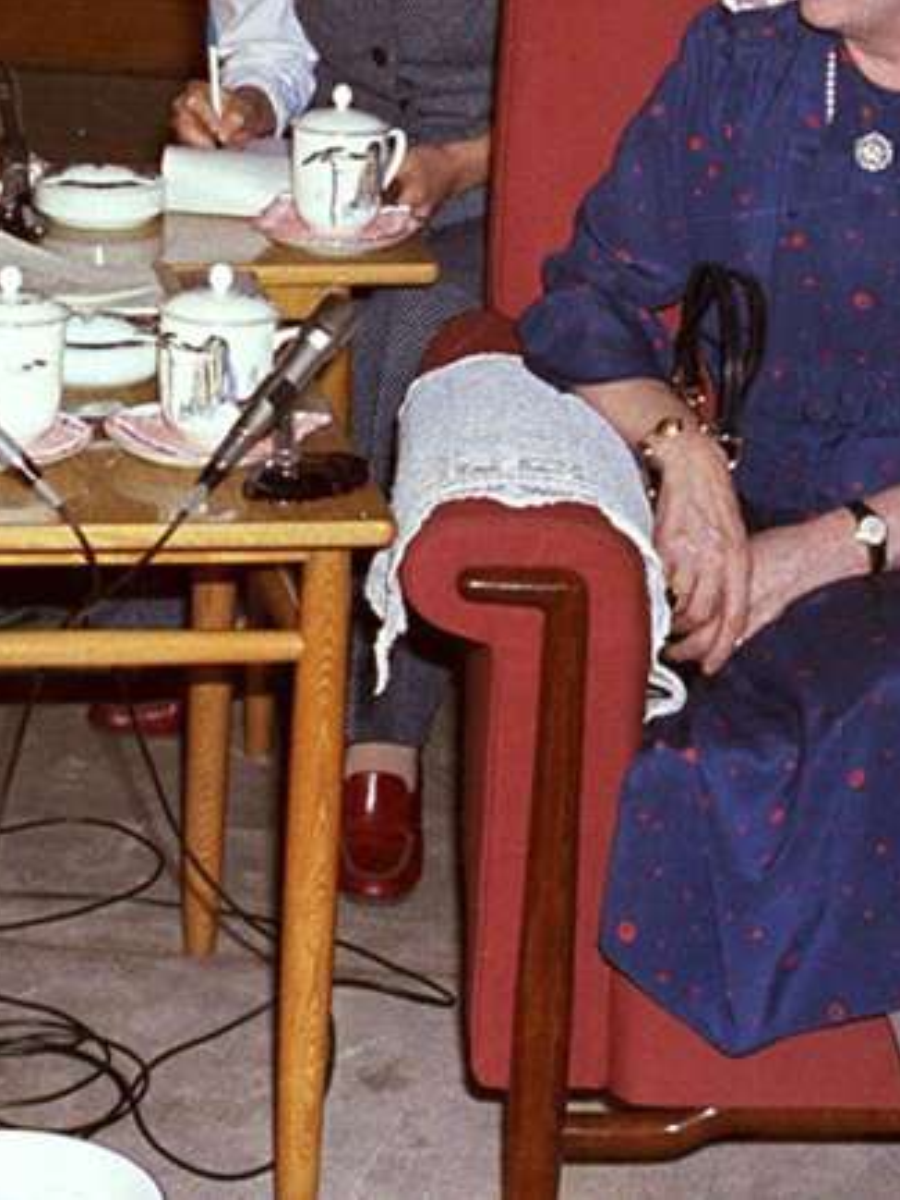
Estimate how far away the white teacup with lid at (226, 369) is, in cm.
251.4
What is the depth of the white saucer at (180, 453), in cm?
254.5
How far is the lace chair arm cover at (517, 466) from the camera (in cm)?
259.4
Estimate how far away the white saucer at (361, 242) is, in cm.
316.2
